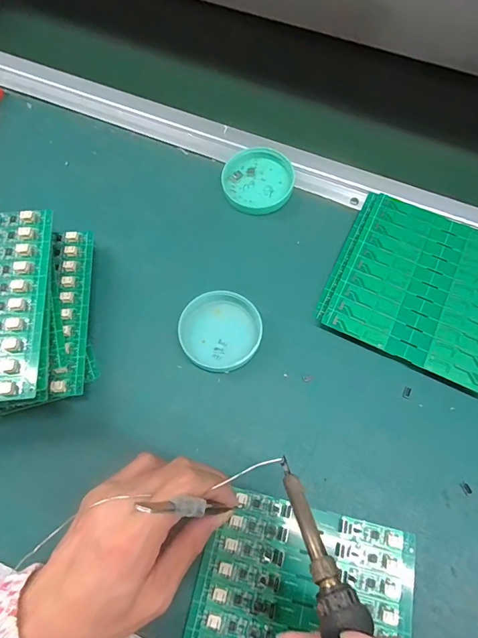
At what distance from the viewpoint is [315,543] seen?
195mm

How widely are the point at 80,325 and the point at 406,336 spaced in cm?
25.3

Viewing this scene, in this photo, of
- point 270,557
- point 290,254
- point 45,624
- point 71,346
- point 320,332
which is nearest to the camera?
point 45,624

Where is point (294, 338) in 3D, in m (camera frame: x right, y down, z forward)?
(0.045, 0.016, 0.323)

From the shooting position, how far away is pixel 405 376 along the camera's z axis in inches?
12.26

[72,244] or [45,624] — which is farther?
[72,244]

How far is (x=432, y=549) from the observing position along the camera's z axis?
0.875 ft

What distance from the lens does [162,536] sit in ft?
0.684

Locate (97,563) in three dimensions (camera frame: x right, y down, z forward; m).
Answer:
(-0.071, 0.123, 0.200)

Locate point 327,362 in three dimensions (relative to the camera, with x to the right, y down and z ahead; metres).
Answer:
(0.070, 0.034, 0.312)

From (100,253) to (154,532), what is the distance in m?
0.230

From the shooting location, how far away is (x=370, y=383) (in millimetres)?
307

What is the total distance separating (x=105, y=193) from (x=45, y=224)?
4.13 inches

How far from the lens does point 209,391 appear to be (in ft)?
1.002

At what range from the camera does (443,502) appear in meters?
0.278

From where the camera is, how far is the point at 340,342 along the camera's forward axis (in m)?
0.321

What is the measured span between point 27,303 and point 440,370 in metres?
0.301

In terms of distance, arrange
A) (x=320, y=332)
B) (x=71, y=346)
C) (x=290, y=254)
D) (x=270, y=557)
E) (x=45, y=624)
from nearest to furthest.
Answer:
(x=45, y=624)
(x=270, y=557)
(x=71, y=346)
(x=320, y=332)
(x=290, y=254)

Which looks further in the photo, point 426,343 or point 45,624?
point 426,343

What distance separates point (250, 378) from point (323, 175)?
0.208m

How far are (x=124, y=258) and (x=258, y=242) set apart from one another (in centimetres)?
12.0

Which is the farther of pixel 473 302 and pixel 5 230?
pixel 473 302

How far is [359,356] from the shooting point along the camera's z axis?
1.034ft
